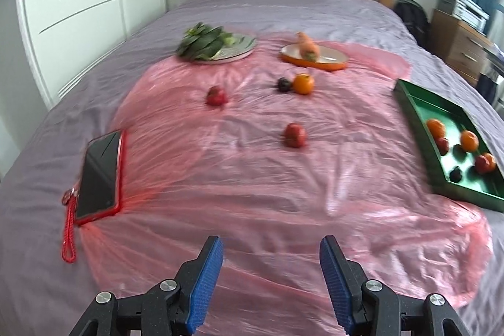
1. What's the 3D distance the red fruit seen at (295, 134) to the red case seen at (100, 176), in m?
0.272 meters
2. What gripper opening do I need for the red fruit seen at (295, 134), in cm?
3.1 centimeters
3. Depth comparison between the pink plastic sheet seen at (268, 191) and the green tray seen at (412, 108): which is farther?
the green tray
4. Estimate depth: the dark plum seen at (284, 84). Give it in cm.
37.9 centimeters
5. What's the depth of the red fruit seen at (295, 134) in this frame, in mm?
291 millimeters
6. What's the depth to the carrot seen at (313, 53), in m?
0.454 meters
